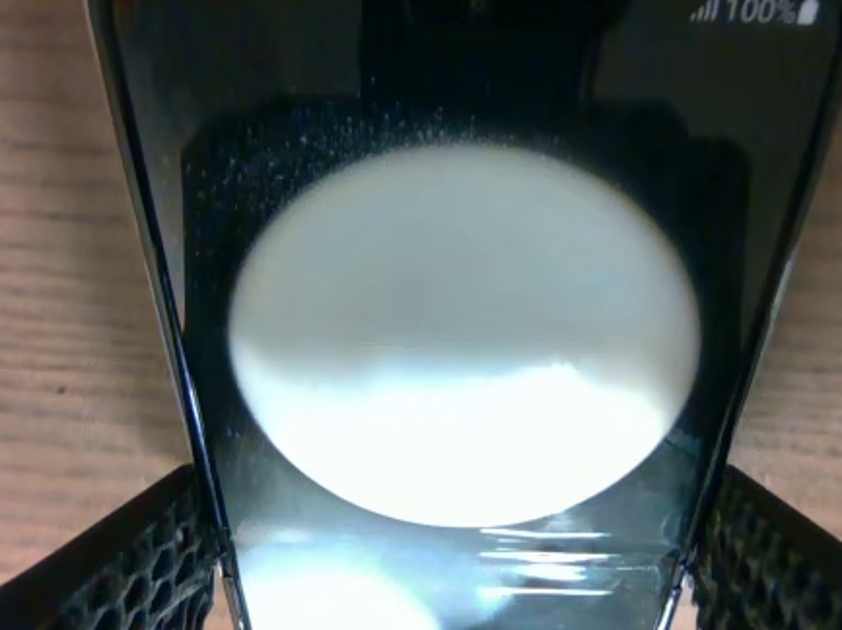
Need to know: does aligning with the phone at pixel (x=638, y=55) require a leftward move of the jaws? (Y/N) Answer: N
